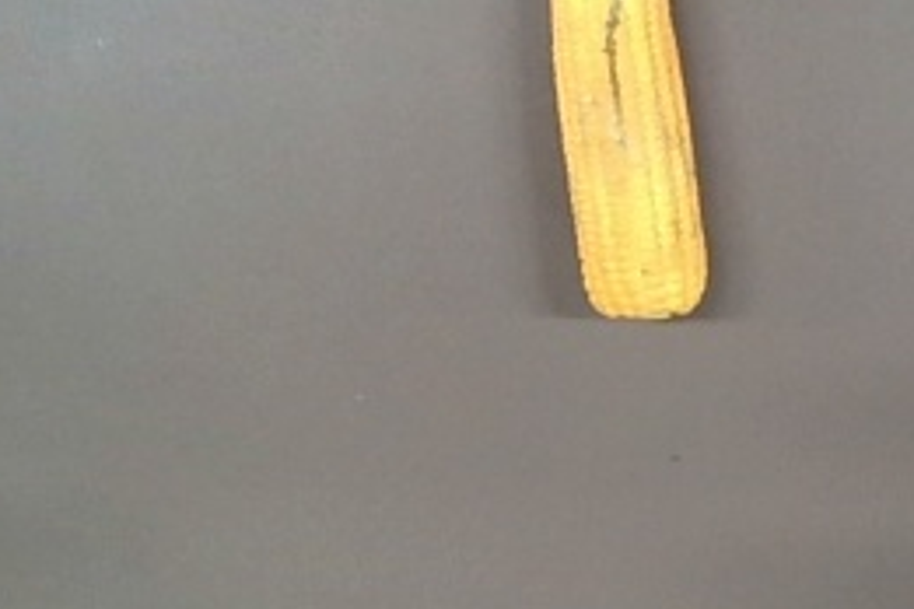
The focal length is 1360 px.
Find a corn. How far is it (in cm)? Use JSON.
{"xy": [618, 68], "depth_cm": 49.2}
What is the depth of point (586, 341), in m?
0.56
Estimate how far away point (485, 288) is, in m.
0.55
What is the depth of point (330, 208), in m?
0.55
